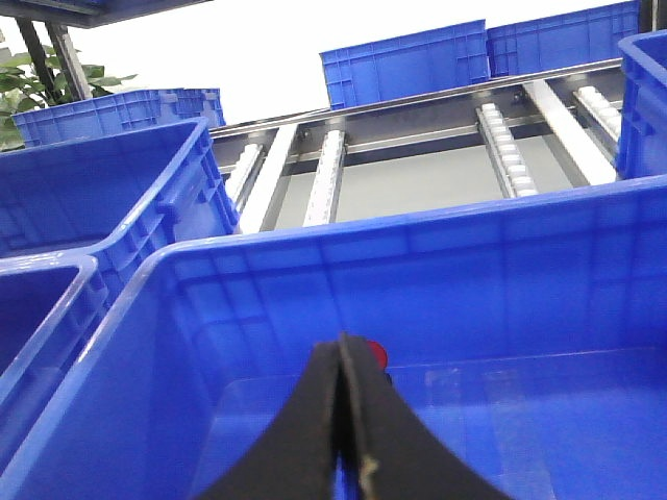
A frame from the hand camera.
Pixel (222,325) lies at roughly 451mm from the camera.
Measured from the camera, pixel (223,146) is 1043mm away.
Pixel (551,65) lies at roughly 1483mm from the camera.
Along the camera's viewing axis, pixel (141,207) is 497mm out.
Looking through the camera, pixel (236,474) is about 68mm away.
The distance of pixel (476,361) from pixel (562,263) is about 120mm.
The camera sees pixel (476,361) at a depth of 449mm.
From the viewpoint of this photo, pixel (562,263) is 384mm away.
